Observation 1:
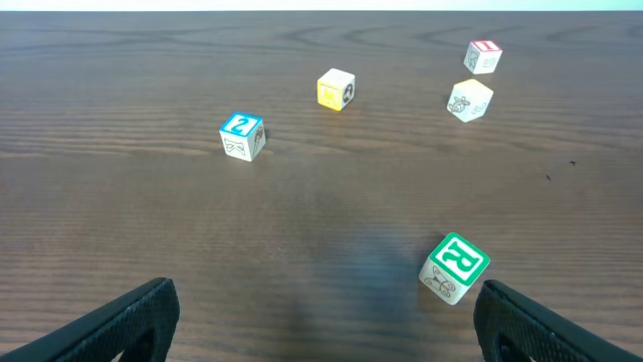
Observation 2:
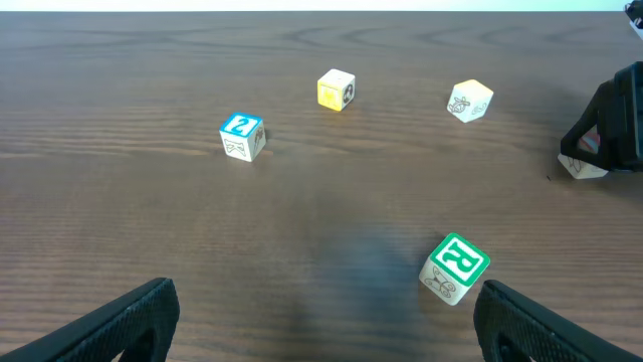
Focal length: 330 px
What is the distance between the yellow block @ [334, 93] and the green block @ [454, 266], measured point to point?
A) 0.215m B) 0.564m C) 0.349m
A)
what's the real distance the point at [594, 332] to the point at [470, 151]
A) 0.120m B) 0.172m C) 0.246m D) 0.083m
B)
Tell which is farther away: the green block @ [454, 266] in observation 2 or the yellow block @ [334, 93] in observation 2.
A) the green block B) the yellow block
B)
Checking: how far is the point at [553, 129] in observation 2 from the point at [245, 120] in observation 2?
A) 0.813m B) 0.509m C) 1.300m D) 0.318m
D)
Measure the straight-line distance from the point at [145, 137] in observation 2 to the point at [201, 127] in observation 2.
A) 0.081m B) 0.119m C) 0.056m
C)
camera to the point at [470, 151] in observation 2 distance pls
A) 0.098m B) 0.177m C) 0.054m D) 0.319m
D)
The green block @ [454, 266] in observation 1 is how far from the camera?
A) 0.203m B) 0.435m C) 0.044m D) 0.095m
A)
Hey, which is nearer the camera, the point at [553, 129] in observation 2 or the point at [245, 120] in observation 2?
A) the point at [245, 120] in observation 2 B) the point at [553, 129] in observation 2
A)
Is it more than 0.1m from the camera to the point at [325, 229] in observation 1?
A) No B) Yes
B)
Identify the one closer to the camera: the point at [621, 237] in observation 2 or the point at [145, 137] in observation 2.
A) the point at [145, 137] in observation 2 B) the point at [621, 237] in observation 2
B)
